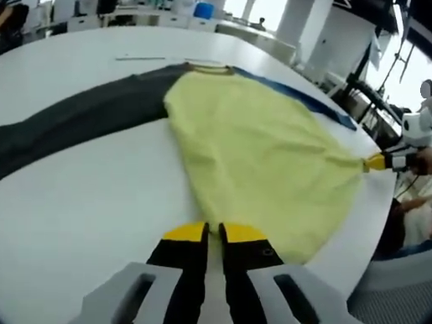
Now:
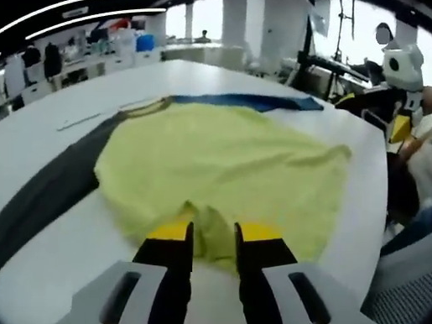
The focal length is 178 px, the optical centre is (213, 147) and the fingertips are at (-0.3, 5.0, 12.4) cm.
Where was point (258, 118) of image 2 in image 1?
[307, 114]
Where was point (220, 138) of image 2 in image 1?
[278, 116]
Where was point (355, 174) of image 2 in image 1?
[366, 187]
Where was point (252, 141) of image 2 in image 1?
[301, 129]
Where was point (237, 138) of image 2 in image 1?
[291, 122]
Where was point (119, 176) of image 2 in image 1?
[188, 115]
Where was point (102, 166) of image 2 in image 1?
[172, 101]
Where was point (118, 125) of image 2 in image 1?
[186, 73]
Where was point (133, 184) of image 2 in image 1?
[203, 125]
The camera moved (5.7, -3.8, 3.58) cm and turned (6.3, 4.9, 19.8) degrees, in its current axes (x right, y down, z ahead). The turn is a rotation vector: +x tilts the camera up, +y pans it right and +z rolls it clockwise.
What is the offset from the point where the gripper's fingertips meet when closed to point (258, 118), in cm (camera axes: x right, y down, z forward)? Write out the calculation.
Match in image 1: (307, 114)
Lens distortion: too large to triangulate
Depth ≈ 34.3 cm
Right of the camera ≈ 9.1 cm
Down from the camera ≈ -5.6 cm
From the fingertips = (right, down, depth) - fingertips = (9.1, -5.6, 34.3) - (-0.3, 5.0, 12.4) = (9.4, -10.6, 21.9) cm
Is that point where the fingertips would close? no
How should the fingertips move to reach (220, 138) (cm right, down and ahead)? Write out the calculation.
Match in image 1: (278, 116)
Lens distortion: too large to triangulate
Depth ≈ 27.8 cm
Right of the camera = (x - centre x) · depth / focal length = (220 - 213) · 27.8 / 178 = 1.1 cm
Down from the camera = (y - centre y) · depth / focal length = (138 - 147) · 27.8 / 178 = -1.4 cm
From the fingertips = (right, down, depth) - fingertips = (1.1, -1.4, 27.8) - (-0.3, 5.0, 12.4) = (1.4, -6.4, 15.4) cm
Is that point where the fingertips would close? no
